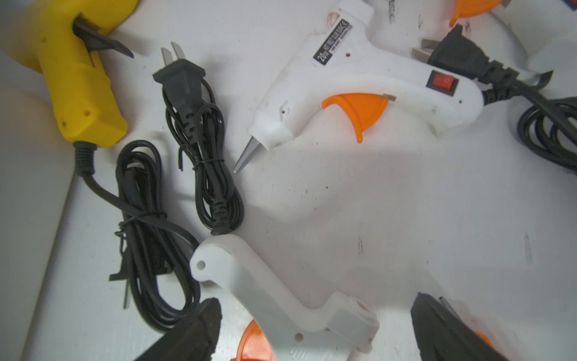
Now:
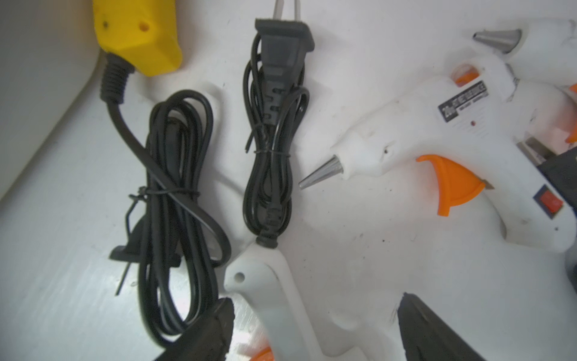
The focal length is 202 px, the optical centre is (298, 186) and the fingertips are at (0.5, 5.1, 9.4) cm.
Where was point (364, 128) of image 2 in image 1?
[262, 103]
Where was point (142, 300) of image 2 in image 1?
[138, 304]
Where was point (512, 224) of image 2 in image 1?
[429, 118]
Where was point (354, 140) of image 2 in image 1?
[259, 116]
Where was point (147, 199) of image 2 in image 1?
[125, 229]
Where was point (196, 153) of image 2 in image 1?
[156, 185]
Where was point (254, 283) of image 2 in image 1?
[214, 266]
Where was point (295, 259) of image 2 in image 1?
[259, 234]
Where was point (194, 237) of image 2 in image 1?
[168, 246]
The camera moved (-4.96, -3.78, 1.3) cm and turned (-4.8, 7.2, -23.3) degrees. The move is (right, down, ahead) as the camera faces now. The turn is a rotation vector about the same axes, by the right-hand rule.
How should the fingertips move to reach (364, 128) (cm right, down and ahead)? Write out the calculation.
Same point in image 1: (262, 103)
Lens distortion: small
Corrected for the turn = (262, 103) rotated by (4.8, -7.2, 23.3) degrees = (276, 68)
Parallax in x = 276 − 364 = -88 px
Pixels from centre = 276 − 298 = -22 px
Depth = (focal length × move right − pixels from centre × move ahead) / parallax = (202 × (-4.96) − (-22) × 1.3) / (-88) = (-1001.92 − (-28.6)) / (-88) = -973.32 / (-88) = 11.1 cm
Right of the camera ≈ 3.6 cm
Down from the camera ≈ -3.0 cm
From the fingertips = (right, down, depth) − fingertips = (3.6, -3.0, 11.1) − (0.5, 5.1, 9.4) = (3.1, -8.1, 1.7) cm
Between the fingers? no
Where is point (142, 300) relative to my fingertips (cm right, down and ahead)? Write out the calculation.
Same point in image 1: (138, 304)
Lens distortion: small
Corrected for the turn = (138, 304) rotated by (4.8, -7.2, 23.3) degrees = (63, 213)
Parallax in y = 213 − 300 = -87 px
Pixels from centre = 213 − 186 = 27 px
Depth = (focal length × move down − pixels from centre × move ahead) / parallax = (202 × (-3.78) − 27 × 1.3) / (-87) = (-763.56 − 35.1) / (-87) = -798.66 / (-87) = 9.2 cm
Right of the camera ≈ -7.2 cm
Down from the camera ≈ 4.8 cm
From the fingertips = (right, down, depth) − fingertips = (-7.2, 4.8, 9.2) − (0.5, 5.1, 9.4) = (-7.7, -0.3, -0.2) cm
Between the fingers? no
